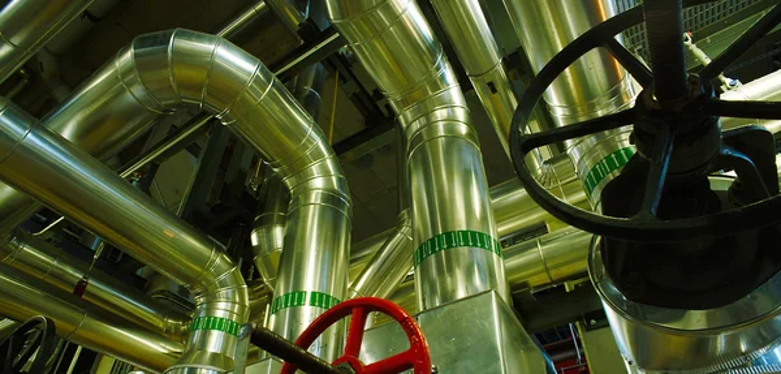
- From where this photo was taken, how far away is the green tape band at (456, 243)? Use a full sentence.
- In camera coordinates, the green tape band at (456, 243) has a depth of 270.6 cm.
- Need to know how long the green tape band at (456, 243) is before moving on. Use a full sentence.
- End to end, the green tape band at (456, 243) spans about 35.0 cm.
